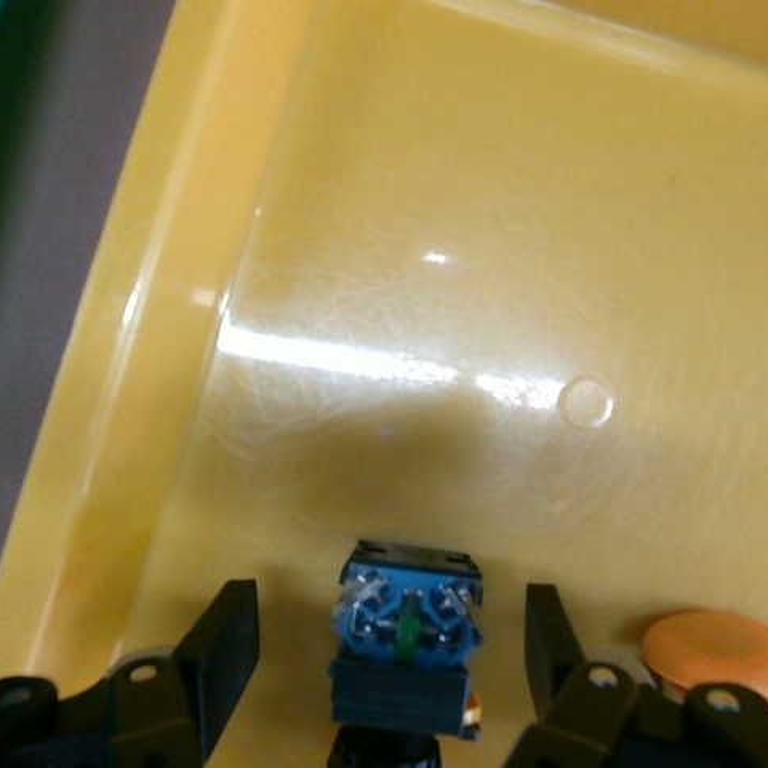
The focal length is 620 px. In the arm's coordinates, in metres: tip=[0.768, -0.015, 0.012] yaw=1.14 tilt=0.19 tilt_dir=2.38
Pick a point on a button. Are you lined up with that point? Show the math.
Button: at (405, 648)
Going straight down, the gripper lands at: (395, 612)
Gap right in the image ≈ 0.003 m
Gap up in the image ≈ -0.004 m
Image right, in the arm's axes = (cos(yaw), sin(yaw)) = (cos(1.14), sin(1.14)) = (0.418, 0.909)
Image up, in the arm's axes = (-sin(yaw), cos(yaw)) = (-0.909, 0.418)
Move = gap right * image right + gap up * image up = 0.003 * (0.418, 0.909) + (-0.004) * (-0.909, 0.418) = (0.005, 0.001) m
New position = tip + move = (0.768, -0.015) + (0.005, 0.001) = (0.773, -0.014) m
Distance to move = sqrt(0.005^2 + 0.001^2) = 0.005 m
Lined up (within 0.02 m)? 0.005 < 0.02, so yes
